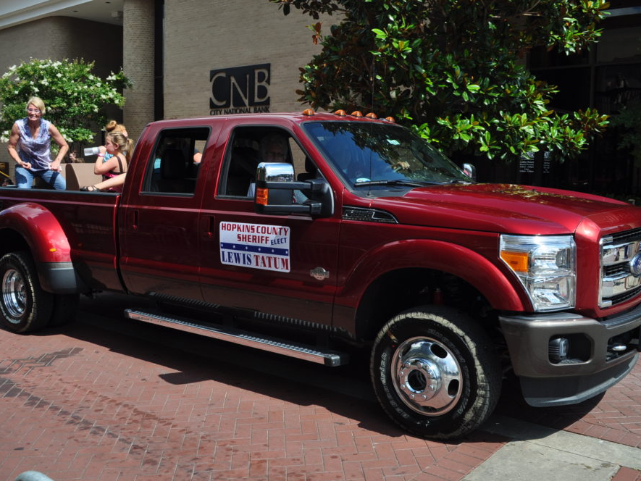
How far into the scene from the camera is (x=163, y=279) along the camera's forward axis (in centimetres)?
593

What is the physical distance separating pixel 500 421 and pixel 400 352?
3.19ft

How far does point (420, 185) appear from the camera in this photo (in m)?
5.16

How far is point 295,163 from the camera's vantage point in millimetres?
5998

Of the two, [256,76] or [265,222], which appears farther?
[256,76]

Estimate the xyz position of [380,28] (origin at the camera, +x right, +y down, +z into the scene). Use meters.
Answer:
(0.76, -2.68, 9.08)

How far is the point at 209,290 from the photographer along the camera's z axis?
563 centimetres

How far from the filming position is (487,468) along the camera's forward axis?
4.13 meters

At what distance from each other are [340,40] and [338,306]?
5934 mm

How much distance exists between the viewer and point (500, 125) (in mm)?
9074

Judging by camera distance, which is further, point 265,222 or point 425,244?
point 265,222

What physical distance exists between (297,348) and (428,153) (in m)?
2.00

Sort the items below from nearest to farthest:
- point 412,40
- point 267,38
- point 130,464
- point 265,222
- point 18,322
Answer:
point 130,464
point 265,222
point 18,322
point 412,40
point 267,38

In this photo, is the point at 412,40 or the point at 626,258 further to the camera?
the point at 412,40

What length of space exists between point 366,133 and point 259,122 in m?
0.83

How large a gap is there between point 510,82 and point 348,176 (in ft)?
17.2

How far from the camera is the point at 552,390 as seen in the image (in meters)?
4.31

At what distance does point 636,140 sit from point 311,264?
353 inches

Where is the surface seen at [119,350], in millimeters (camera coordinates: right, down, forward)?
(-1880, 1035, 6707)

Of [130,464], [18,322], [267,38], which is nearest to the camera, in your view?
[130,464]

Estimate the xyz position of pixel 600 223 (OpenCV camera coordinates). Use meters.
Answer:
(1.68, -0.10, 4.31)

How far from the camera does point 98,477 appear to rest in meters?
3.99

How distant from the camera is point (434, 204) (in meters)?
4.54
